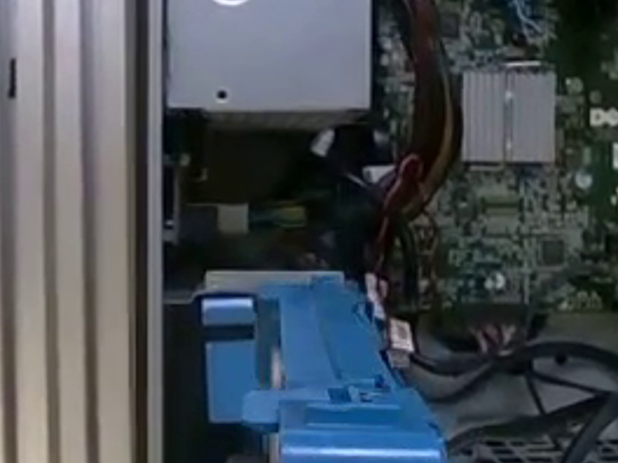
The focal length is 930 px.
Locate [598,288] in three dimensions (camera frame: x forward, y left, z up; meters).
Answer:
(0.463, -0.141, -0.028)

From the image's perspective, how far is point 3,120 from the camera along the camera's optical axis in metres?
0.46

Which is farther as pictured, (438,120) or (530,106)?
(530,106)

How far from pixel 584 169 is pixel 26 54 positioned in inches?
11.00

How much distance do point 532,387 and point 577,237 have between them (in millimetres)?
76

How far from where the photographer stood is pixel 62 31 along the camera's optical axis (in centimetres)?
45.6

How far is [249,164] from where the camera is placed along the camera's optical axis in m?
0.36

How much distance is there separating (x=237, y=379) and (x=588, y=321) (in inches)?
9.15

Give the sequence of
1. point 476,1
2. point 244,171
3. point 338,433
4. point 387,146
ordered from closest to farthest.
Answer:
point 338,433
point 244,171
point 387,146
point 476,1

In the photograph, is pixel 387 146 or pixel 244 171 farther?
pixel 387 146

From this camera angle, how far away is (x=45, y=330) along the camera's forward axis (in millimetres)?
464

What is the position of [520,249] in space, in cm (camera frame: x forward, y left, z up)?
(45.7, -10.2, -0.8)

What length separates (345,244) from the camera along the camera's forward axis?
387 millimetres

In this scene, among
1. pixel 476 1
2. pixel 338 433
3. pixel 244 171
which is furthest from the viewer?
pixel 476 1

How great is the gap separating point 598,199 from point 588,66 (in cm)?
6.5

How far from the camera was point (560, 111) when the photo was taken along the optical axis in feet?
1.48

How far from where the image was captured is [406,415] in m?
0.13

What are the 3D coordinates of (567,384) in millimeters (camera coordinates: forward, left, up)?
(459, -125, -75)

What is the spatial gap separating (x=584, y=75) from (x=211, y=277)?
0.773 ft

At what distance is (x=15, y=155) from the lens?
0.46 metres

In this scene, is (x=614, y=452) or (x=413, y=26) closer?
(x=413, y=26)

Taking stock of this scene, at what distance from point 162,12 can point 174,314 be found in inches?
3.78

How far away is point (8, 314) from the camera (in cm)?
46.4
